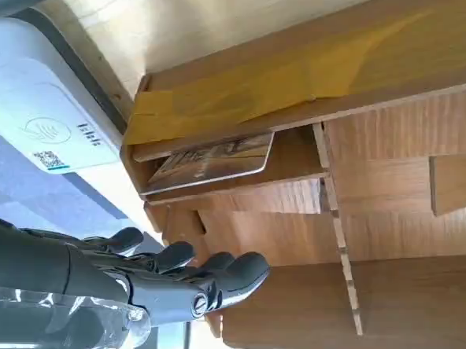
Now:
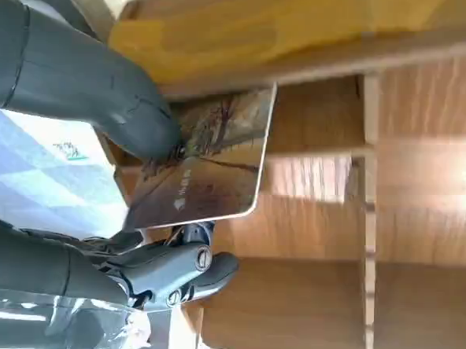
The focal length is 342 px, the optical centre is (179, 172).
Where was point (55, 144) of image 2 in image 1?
[37, 154]
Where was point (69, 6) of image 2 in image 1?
[49, 25]
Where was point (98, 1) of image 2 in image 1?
[74, 21]
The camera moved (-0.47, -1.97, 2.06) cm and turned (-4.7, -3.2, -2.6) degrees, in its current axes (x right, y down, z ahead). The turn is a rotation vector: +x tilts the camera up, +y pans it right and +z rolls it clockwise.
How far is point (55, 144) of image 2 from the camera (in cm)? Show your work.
Same point in image 1: (37, 154)
Lens distortion: small
With the camera's turn undone = (37, 154) rotated by (4.7, 3.2, 2.6) degrees = (59, 120)
Parallax in y = 120 - 144 = -24 px
Pixels from centre = 120 - 172 = -52 px
Depth = (focal length · move down - pixels from centre · move ahead) / parallax = (342 · (-1.97) - (-52) · 2.06) / (-24) = (-673.74 - (-107.12)) / (-24) = -566.62 / (-24) = 23.6 cm
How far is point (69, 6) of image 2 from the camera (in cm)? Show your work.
Same point in image 1: (49, 25)
Lens distortion: small
With the camera's turn undone = (49, 25) rotated by (4.7, 3.2, 2.6) degrees = (73, -12)
Parallax in y = -12 - 6 = -18 px
Pixels from centre = -12 - 172 = -184 px
Depth = (focal length · move down - pixels from centre · move ahead) / parallax = (342 · (-1.97) - (-184) · 2.06) / (-18) = (-673.74 - (-379.04)) / (-18) = -294.7 / (-18) = 16.4 cm
